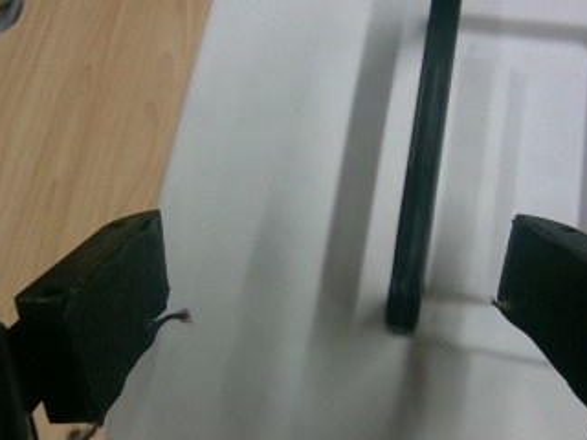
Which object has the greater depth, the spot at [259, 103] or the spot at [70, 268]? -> the spot at [259, 103]
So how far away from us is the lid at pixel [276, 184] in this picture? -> 13.5 cm
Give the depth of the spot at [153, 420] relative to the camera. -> 12.5 cm
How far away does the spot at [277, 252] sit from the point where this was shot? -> 13.0 cm
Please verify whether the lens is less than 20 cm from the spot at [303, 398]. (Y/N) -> Y
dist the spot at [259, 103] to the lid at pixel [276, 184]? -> 3.1 cm
